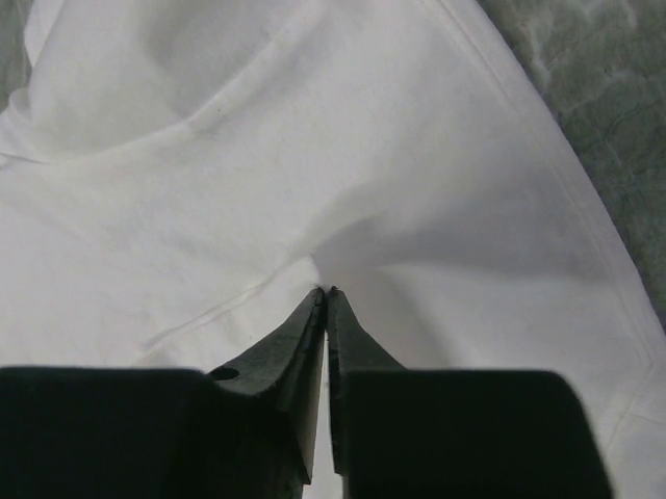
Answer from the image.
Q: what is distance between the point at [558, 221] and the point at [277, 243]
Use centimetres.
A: Approximately 11.1 cm.
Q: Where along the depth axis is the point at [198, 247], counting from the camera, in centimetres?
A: That's 20.1 cm.
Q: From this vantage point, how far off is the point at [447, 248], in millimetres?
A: Somewhere near 154 mm.
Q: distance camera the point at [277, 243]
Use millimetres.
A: Approximately 182 mm.
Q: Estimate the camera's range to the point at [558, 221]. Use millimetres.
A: I'd estimate 136 mm.
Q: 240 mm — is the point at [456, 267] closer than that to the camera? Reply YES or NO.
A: YES
